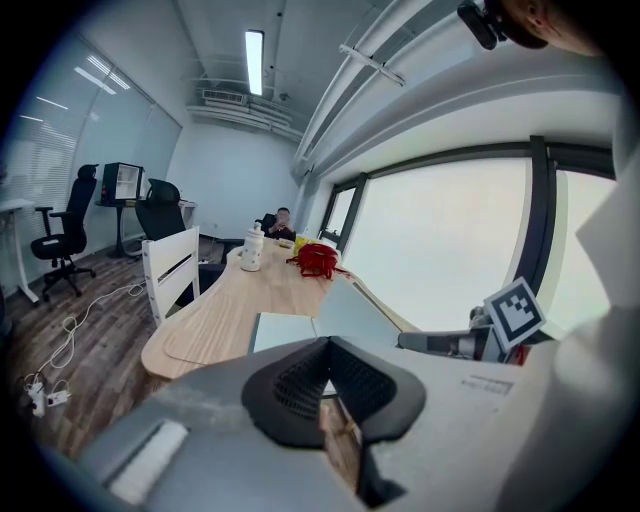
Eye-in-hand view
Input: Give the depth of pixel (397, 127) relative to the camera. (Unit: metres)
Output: around 0.818 m
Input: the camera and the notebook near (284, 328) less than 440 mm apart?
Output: yep
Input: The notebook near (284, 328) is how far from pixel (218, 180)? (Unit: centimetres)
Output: around 366.2 cm
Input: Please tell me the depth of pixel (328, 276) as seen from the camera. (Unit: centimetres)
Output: around 76.0 cm
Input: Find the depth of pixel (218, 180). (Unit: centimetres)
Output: around 263.5 cm
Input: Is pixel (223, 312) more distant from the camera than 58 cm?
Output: nope
